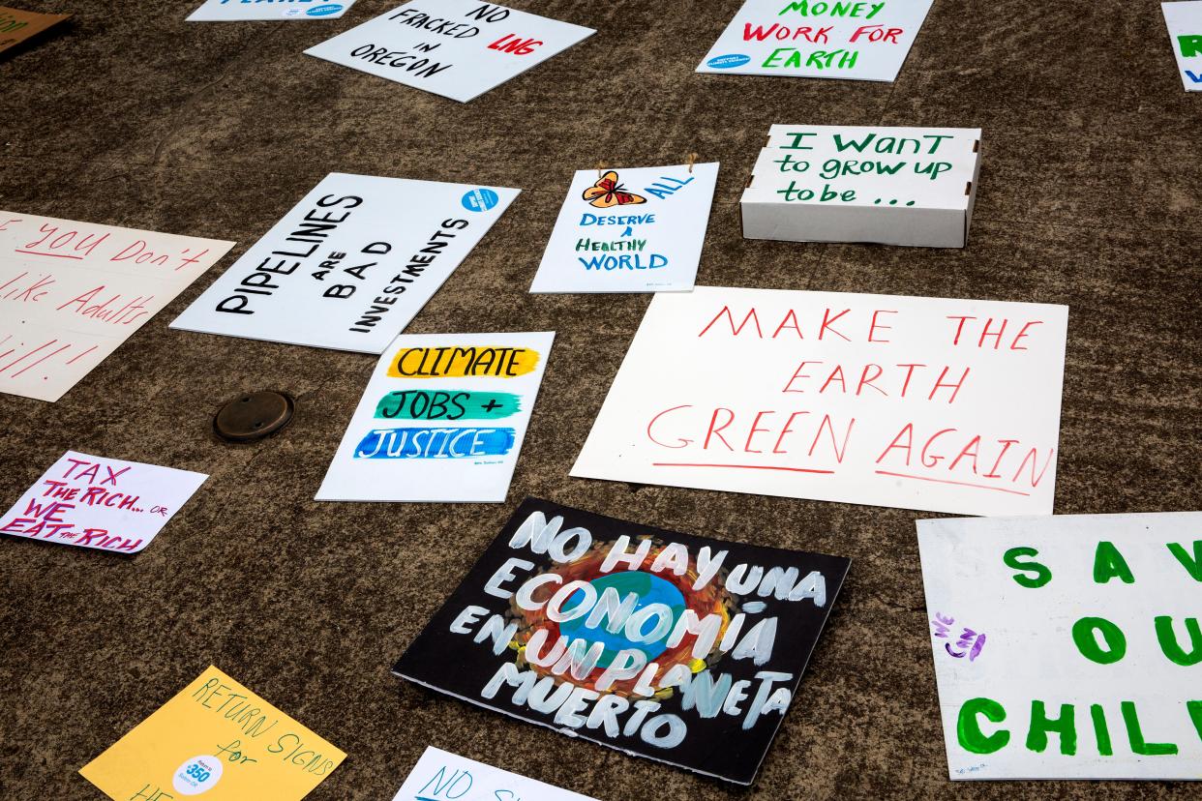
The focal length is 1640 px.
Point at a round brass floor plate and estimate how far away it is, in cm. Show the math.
Location: (253, 416)
Edges: (213, 428), (293, 404)
Span in pixels = sqrt((293 - 213)**2 + (428 - 404)**2) = 84 px
Real span ~ 13.5 cm
Distance from the camera = focal length * real span / span in pixels = 1640 * 13.5 / 84 = 263.6 cm
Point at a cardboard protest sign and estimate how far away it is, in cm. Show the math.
Location: (839, 399)
Edges: (609, 396), (1059, 402)
Span in pixels = sqrt((1059 - 609)**2 + (402 - 396)**2) = 450 px
Real span ~ 68.3 cm
Distance from the camera = focal length * real span / span in pixels = 1640 * 68.3 / 450 = 248.9 cm
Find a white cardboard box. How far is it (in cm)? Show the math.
Location: (864, 185)
Edges: (744, 190), (977, 180)
Span in pixels = sqrt((977 - 744)**2 + (190 - 180)**2) = 233 px
Real span ~ 39.3 cm
Distance from the camera = focal length * real span / span in pixels = 1640 * 39.3 / 233 = 276.6 cm
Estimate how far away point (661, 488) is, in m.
2.415
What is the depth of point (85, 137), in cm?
345.9
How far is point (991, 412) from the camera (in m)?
2.416
